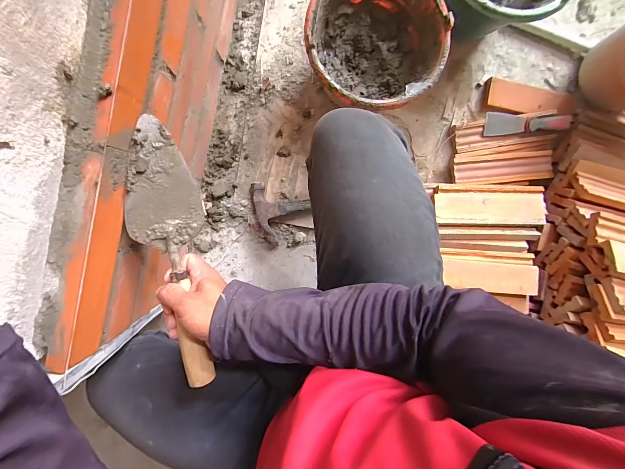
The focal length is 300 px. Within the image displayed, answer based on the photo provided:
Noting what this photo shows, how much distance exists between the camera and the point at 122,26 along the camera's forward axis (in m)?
0.286

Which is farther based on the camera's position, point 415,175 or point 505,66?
point 505,66

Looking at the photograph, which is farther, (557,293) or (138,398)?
(557,293)

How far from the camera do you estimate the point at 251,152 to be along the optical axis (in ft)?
2.101

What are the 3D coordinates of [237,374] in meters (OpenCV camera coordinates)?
(-0.108, 0.199, 0.426)

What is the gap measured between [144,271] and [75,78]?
262mm

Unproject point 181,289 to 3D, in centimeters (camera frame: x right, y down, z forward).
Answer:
(-14.5, 6.1, 33.2)

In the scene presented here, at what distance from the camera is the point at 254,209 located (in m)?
0.629

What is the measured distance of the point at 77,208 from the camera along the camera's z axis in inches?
11.63

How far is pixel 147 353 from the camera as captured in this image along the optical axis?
45.1cm

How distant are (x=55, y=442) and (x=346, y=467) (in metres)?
0.192

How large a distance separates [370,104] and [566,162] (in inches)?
18.58

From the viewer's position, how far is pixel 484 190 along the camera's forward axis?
2.031 feet

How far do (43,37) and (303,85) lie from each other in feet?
1.562

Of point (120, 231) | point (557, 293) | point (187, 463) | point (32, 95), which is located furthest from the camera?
point (557, 293)

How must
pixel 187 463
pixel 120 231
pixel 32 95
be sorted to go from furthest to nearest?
pixel 187 463 → pixel 120 231 → pixel 32 95

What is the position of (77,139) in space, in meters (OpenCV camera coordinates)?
(-0.230, -0.093, 0.291)

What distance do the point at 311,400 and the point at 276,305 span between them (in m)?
0.100

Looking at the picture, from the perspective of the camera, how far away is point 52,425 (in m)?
0.201

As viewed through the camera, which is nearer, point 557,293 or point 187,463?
point 187,463

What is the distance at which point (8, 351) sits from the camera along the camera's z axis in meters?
0.181

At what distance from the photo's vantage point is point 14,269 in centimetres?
25.8

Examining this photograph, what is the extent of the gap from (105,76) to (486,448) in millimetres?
410
